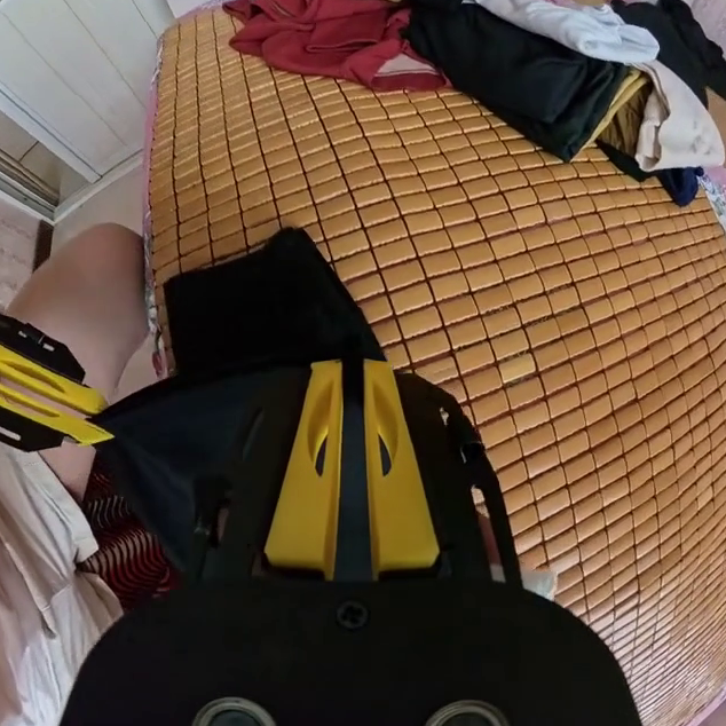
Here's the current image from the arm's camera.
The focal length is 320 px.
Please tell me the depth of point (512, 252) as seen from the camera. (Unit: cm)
30.0 centimetres

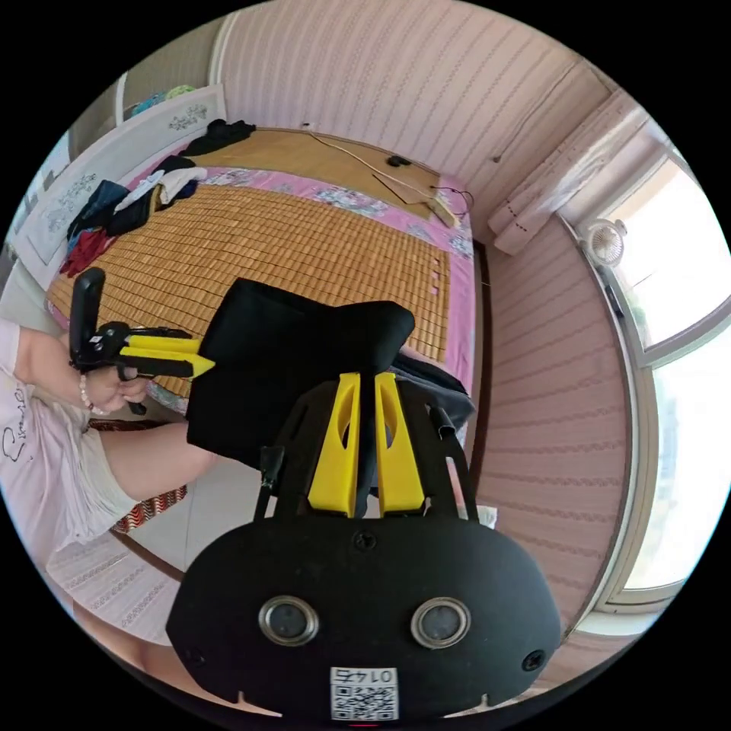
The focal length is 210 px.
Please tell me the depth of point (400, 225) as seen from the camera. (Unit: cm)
76.1 centimetres

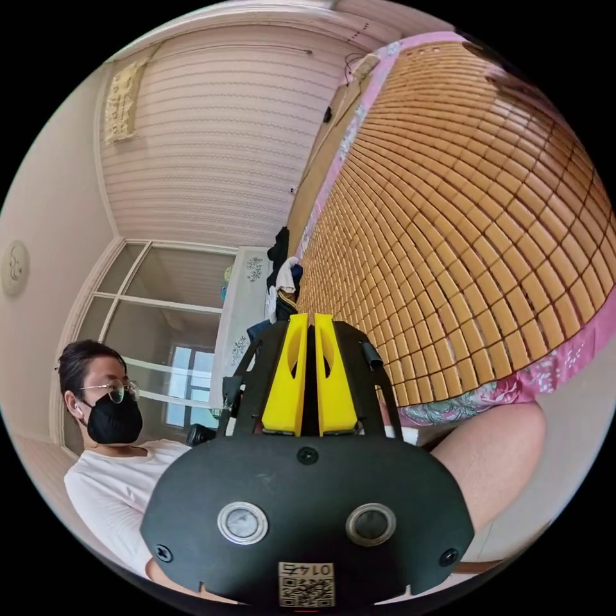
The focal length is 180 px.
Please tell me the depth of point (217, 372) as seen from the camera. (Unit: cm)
144.5 centimetres

